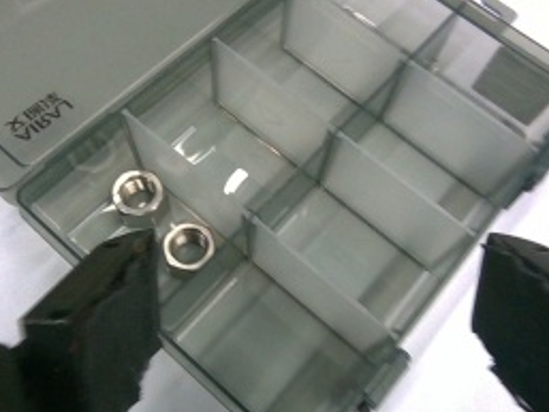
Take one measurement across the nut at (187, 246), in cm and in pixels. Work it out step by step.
Actual size ≈ 1.8 cm
Opposite edges: (178, 227), (198, 267)
Size in the image = √((198 − 178)² + (267 − 227)²) = 45 px
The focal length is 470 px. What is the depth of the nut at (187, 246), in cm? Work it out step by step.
Depth = focal length × actual size / size in the image = 470 × 1.8 / 45 = 18.8 cm
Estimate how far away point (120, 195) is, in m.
0.20
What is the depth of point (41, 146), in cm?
18.6
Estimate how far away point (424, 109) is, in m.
0.20
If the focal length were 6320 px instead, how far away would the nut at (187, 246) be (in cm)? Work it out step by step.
Depth = focal length × actual size / size in the image = 6320 × 1.8 / 45 = 252.8 cm
